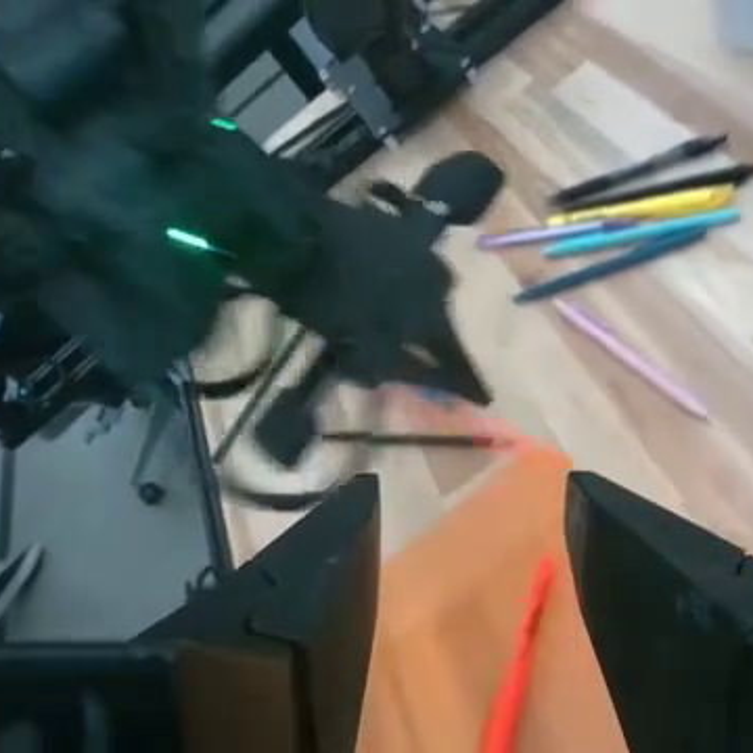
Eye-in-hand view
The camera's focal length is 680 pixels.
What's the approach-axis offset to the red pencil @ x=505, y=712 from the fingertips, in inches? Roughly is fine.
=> 8 inches
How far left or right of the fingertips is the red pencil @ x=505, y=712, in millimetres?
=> right 45 millimetres
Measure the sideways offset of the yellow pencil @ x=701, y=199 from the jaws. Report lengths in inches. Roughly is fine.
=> right 8 inches
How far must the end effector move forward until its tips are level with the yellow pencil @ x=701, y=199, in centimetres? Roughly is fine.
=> 40 centimetres
